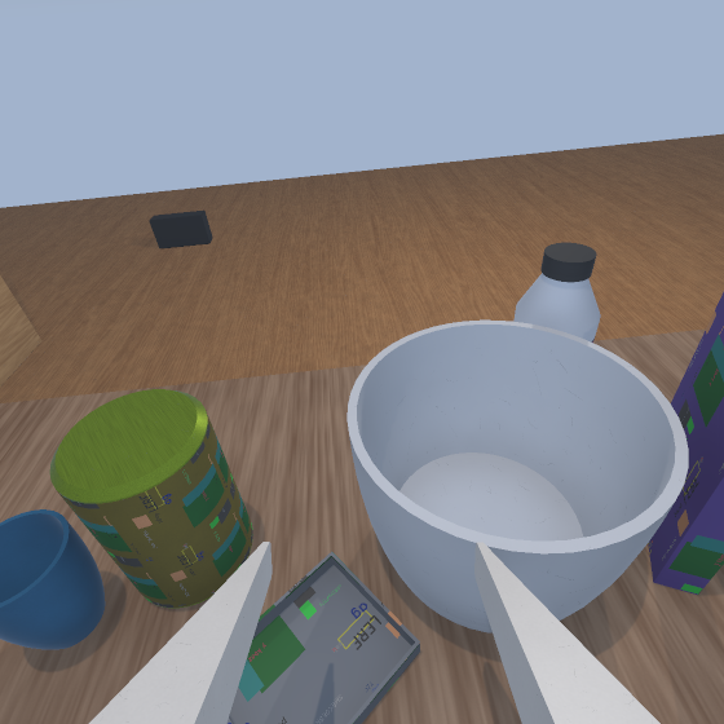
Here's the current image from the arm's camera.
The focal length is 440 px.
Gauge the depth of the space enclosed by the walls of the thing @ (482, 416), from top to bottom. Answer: around 4 in
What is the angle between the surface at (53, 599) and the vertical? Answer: around 2 deg
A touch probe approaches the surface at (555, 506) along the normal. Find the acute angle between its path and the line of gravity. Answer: around 0 deg
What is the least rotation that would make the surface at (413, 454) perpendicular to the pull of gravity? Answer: around 76 deg
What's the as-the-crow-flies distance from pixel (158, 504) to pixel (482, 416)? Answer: around 8 in
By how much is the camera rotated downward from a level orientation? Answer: around 37 deg
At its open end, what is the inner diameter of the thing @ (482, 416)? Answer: around 6 in
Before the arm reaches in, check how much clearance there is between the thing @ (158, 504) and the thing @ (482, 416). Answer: around 3 in
